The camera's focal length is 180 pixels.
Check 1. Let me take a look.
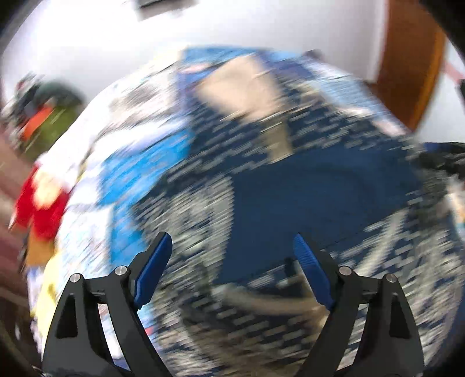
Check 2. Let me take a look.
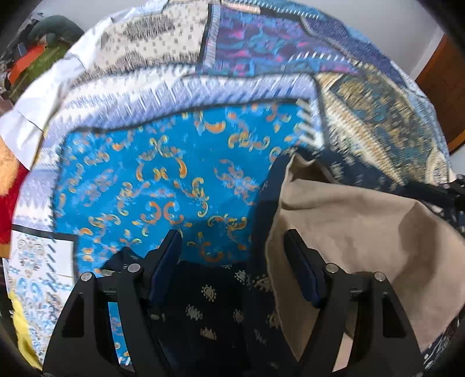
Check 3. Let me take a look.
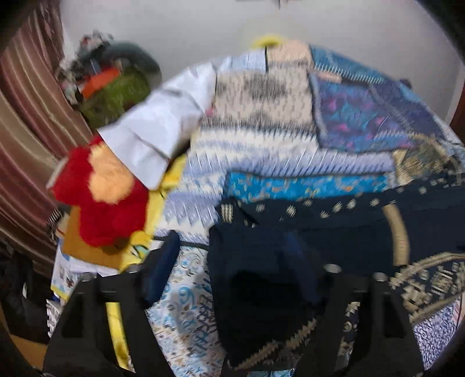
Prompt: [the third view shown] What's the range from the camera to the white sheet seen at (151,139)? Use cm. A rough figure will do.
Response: 34 cm

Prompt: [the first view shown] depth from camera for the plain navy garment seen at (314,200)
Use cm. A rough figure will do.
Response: 21 cm

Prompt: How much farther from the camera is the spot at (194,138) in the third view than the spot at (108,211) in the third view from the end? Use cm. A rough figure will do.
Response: 8 cm

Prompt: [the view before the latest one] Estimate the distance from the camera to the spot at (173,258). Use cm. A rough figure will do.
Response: 9 cm

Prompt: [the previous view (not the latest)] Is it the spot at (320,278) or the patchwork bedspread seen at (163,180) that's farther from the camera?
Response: the patchwork bedspread seen at (163,180)

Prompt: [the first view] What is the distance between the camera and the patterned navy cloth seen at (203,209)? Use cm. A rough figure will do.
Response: 25 cm

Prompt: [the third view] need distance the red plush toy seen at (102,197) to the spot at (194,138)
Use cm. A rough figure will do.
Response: 22 cm

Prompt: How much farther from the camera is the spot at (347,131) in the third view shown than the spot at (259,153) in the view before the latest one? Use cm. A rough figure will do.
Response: 15 cm

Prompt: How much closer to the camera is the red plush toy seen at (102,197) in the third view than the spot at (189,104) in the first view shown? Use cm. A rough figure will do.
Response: 15 cm

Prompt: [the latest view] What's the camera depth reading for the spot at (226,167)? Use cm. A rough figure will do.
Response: 28 cm

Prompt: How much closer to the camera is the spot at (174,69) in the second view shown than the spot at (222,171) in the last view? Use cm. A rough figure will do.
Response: 9 cm

